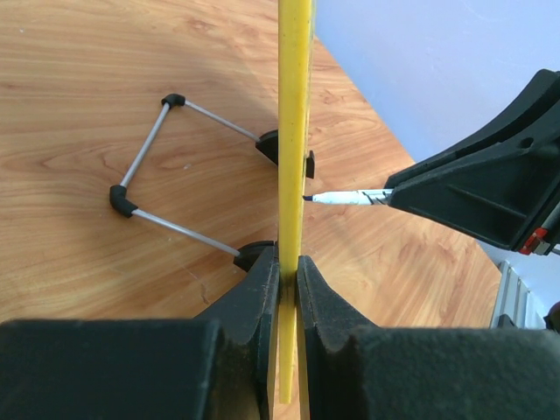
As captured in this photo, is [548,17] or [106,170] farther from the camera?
[548,17]

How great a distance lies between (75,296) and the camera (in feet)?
0.709

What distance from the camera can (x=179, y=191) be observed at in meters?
0.309

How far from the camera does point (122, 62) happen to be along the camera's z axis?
1.164ft

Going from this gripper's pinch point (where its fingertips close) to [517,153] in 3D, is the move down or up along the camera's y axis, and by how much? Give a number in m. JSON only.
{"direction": "up", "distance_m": 0.051}

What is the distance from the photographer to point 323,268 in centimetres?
37.1

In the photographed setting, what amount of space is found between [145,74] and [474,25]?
614mm

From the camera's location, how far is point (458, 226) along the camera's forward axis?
0.232 m

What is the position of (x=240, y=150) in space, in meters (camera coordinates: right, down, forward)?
(-0.041, -0.061, 0.393)

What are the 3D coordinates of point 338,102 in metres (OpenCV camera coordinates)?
(0.100, -0.184, 0.647)

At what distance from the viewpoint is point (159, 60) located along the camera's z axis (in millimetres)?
392

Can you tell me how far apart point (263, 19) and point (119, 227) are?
20.49 inches

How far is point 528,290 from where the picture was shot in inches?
28.83

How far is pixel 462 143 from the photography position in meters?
0.237

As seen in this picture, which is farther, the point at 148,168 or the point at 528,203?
the point at 148,168

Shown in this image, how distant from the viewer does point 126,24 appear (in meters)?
0.390

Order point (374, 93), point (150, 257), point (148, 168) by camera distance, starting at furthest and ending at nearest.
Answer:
1. point (374, 93)
2. point (148, 168)
3. point (150, 257)

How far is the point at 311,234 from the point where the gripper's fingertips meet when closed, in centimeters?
24.1

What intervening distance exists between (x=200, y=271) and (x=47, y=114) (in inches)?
6.17

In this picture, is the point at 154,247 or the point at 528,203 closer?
the point at 528,203

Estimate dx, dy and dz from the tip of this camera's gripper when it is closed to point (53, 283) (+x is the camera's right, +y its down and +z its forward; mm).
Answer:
(-130, 21, 63)

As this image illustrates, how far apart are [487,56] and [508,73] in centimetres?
5.0

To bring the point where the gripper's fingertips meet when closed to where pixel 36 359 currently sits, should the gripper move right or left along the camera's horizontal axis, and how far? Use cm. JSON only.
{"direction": "left", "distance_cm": 2.4}

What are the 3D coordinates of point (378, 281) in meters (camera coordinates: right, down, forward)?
(0.110, 0.079, 0.417)

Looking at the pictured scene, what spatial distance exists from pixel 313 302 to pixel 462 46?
2.510 feet

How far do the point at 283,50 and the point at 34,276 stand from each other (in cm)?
20.2

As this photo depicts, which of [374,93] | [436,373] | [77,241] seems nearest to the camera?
[436,373]
